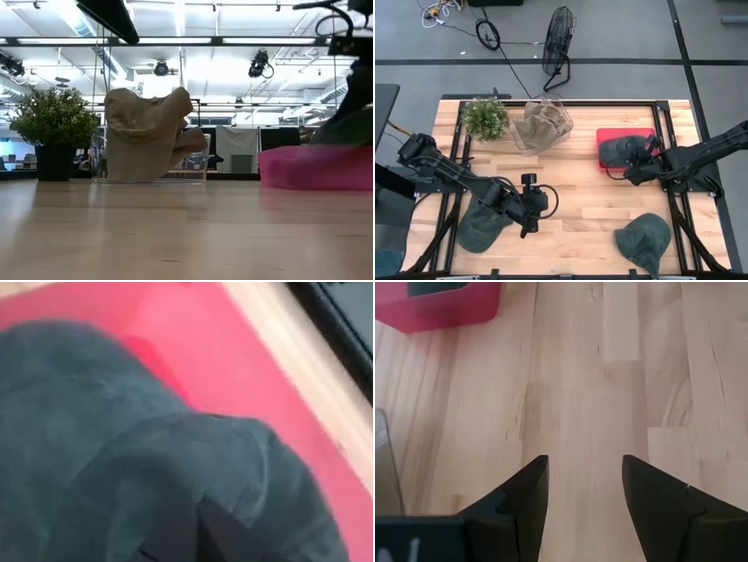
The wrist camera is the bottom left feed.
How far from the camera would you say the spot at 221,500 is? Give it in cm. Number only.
11.1
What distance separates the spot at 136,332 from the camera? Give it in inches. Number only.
10.6
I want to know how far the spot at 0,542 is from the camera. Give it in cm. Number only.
12.6
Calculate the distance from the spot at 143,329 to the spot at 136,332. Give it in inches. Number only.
0.2
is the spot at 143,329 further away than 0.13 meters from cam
Yes
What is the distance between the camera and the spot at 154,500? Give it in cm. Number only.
10.6
